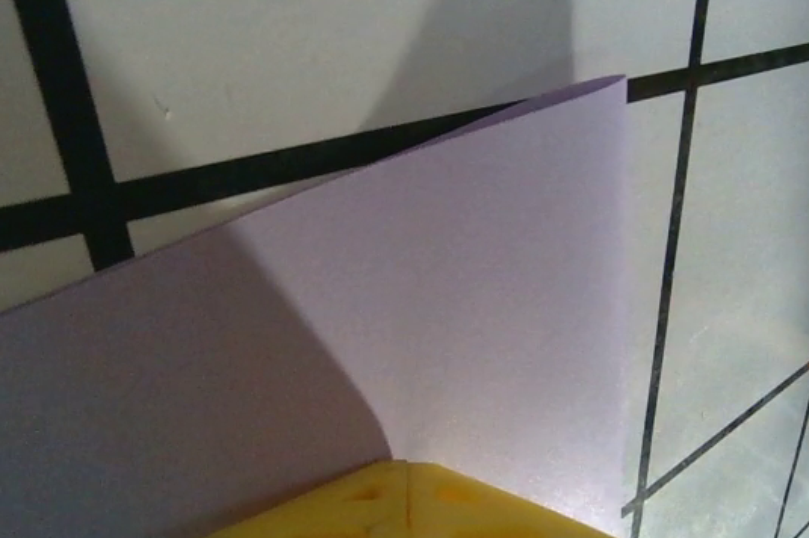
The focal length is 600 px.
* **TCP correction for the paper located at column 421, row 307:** Right 0.00 m, up 0.03 m.
